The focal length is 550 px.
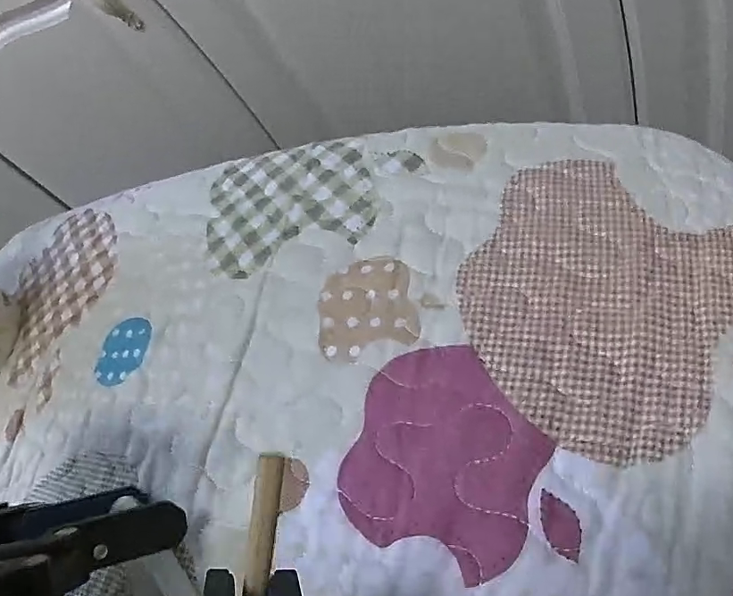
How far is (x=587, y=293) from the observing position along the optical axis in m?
0.20

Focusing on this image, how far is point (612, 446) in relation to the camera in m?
0.16

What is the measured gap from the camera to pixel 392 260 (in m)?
0.24

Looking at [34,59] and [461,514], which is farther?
[34,59]

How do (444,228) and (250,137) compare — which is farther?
(250,137)

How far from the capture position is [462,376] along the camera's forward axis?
0.20 m

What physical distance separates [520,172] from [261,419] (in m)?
0.16

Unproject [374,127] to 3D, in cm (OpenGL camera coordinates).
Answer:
(1.8, 21.0, -65.7)

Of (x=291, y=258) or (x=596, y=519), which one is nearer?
(x=596, y=519)

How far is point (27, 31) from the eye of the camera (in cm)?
54.2

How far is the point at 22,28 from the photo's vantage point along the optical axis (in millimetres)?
537

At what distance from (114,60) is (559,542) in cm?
68.4

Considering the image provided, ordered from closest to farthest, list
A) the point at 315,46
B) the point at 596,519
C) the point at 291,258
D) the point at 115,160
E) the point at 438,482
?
the point at 596,519 < the point at 438,482 < the point at 291,258 < the point at 315,46 < the point at 115,160

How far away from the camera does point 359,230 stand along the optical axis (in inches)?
10.06

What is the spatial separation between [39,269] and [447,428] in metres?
0.34

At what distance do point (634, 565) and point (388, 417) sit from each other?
0.10 metres

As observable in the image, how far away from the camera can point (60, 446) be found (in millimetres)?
257

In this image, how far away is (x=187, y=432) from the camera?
229 mm

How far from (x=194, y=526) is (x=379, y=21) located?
1.658 ft

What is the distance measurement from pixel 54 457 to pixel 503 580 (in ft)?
0.78

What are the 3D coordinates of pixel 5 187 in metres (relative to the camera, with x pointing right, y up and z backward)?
(-0.586, 0.228, -0.785)

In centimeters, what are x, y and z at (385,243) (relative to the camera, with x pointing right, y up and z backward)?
(0.9, 2.4, -24.5)

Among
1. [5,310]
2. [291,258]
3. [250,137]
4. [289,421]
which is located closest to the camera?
[289,421]
